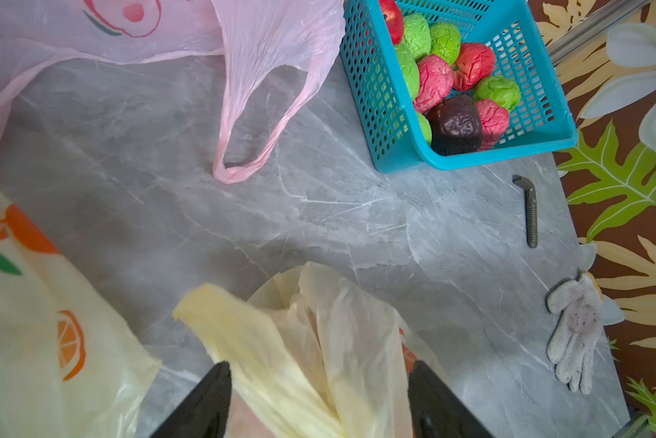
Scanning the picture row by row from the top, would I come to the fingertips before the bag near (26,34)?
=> no
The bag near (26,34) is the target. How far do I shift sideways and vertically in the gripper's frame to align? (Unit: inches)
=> 9.4 in left / 4.9 in up
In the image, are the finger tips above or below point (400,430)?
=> above
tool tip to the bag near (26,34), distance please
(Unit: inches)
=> 13.1 in
